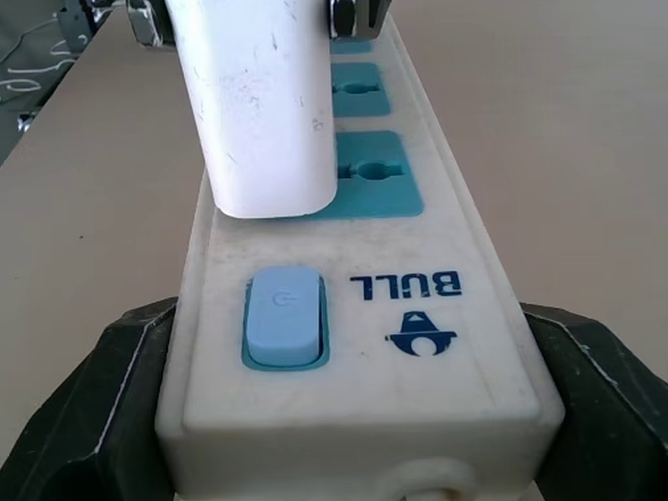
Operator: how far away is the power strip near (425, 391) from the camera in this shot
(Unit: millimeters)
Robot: 71 mm.
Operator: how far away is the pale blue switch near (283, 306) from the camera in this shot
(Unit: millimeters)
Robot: 79 mm.
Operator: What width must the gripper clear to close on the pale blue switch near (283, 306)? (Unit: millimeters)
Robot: 11 mm.
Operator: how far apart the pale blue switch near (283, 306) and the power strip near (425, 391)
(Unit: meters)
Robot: 0.024 m.
